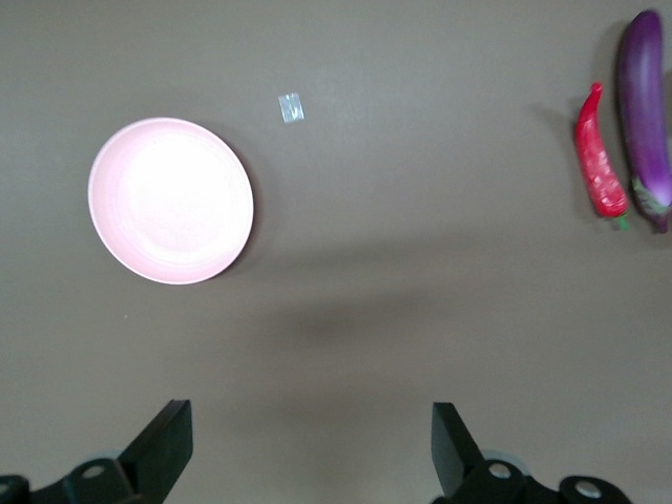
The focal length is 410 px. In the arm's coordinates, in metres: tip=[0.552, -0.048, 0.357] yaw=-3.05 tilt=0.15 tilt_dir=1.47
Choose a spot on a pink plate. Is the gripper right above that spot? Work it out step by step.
Pink plate: pixel (170, 201)
Where the gripper would land: (338, 240)
Offset right in the picture ≈ -0.207 m
Offset up in the picture ≈ 0.053 m
Picture right, in the arm's axes = (cos(yaw), sin(yaw)) = (cos(-3.05), sin(-3.05)) = (-0.996, -0.091)
Picture up, in the arm's axes = (-sin(yaw), cos(yaw)) = (0.091, -0.996)
Move = offset right × picture right + offset up × picture up = -0.207 × (-0.996, -0.091) + 0.053 × (0.091, -0.996) = (0.211, -0.034) m
Goal = tip + move = (0.552, -0.048) + (0.211, -0.034) = (0.763, -0.082) m
Length of the move = √(0.211² + (-0.034)²) = 0.214 m
Lined up (within 0.02 m)? 0.214 ≥ 0.02, so no
